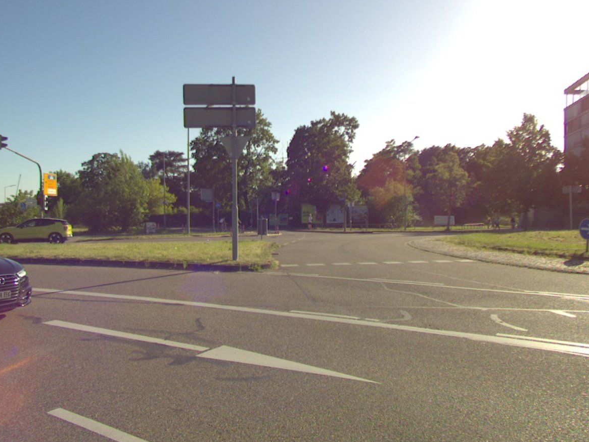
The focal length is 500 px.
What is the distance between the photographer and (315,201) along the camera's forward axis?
231 ft

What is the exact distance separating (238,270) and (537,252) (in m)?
9.30

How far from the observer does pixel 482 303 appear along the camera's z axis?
8103 mm

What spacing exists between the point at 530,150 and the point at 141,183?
1713 inches

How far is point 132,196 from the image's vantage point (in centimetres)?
4545

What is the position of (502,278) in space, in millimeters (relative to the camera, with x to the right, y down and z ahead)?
(4258, 1149, 11015)

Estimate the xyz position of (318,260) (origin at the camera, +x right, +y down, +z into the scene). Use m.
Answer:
(0.72, 1.20, 15.83)

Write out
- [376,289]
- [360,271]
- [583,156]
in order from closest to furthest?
[376,289] < [360,271] < [583,156]

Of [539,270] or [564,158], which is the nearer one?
[539,270]

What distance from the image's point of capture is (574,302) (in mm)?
8209

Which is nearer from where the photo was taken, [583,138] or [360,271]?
[360,271]

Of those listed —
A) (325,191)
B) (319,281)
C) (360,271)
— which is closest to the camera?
(319,281)

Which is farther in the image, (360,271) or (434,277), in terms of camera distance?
(360,271)

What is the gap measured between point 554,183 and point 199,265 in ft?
177

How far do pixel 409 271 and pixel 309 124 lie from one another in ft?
212

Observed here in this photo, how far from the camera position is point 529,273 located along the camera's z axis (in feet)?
38.8

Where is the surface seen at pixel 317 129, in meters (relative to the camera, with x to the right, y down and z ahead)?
(3.07, -12.09, 69.42)

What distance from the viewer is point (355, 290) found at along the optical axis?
9524 millimetres

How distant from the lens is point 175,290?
971 centimetres

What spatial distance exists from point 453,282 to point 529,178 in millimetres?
53721

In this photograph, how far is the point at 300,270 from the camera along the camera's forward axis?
13084 mm

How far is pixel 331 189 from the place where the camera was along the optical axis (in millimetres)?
70457

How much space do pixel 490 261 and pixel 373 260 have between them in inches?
125
